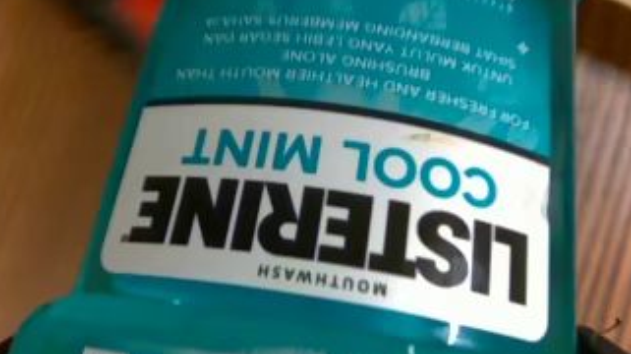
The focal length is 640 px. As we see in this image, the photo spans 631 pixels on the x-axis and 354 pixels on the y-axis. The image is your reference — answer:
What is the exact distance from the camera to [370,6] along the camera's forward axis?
8.4cm

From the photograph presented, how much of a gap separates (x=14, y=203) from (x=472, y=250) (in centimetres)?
13.7

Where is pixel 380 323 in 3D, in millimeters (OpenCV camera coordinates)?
(8, 17, 76)

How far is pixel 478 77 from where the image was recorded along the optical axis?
0.086 metres

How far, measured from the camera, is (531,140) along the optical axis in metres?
0.086

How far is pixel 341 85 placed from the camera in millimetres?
82

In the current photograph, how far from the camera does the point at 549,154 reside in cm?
8.7

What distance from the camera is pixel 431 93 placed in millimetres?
84

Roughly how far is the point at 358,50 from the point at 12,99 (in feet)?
0.418

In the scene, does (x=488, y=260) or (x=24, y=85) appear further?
(x=24, y=85)

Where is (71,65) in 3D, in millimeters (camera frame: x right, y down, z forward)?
(-68, -31, 175)

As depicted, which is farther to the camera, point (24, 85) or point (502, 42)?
point (24, 85)

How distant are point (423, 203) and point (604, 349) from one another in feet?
0.104

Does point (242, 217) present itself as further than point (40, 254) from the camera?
No

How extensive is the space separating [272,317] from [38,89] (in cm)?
12.8

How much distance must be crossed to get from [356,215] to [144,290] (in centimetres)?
2.7

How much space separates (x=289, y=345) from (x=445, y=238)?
0.075ft

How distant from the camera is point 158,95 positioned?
0.281 feet

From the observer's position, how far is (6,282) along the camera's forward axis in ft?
0.566

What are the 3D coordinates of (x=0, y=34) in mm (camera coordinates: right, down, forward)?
(-88, -40, 175)

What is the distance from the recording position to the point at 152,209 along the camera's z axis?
81mm
